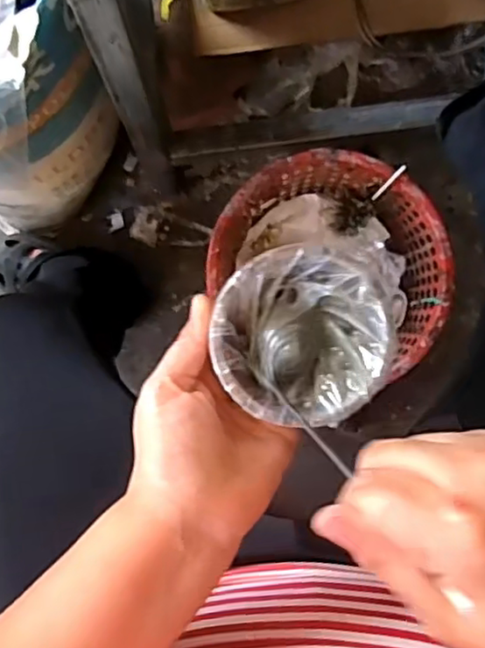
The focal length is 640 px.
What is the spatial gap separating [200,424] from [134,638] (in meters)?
0.105

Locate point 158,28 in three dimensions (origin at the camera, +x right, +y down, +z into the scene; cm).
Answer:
(-12.1, -41.9, 91.8)

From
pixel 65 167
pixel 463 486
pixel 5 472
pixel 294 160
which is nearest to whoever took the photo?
pixel 463 486

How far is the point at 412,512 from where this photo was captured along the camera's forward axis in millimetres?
211

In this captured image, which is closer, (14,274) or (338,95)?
(14,274)

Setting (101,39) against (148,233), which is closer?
(101,39)

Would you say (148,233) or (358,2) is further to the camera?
(148,233)

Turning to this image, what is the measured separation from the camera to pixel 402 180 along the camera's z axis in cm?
78.0

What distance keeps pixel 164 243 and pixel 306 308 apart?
0.769 metres

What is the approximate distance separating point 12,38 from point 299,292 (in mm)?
508

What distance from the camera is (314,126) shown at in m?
0.831

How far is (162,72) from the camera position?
951mm

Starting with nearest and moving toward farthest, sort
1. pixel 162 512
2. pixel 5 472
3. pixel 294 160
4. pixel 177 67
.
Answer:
pixel 162 512
pixel 5 472
pixel 294 160
pixel 177 67

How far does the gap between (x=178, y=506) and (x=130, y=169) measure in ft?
2.673

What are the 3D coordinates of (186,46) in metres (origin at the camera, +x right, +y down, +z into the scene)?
(-0.084, -0.402, 0.941)

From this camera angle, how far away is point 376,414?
973 mm

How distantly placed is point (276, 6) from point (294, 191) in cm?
27.9

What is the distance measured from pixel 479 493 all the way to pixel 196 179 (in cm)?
87.4

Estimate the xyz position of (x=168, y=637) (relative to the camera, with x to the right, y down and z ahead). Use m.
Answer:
(-0.036, 0.150, 0.305)

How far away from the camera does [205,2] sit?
898 millimetres

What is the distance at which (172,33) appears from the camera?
924mm

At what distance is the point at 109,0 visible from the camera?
48.6 centimetres

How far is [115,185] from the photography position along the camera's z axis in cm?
102.4
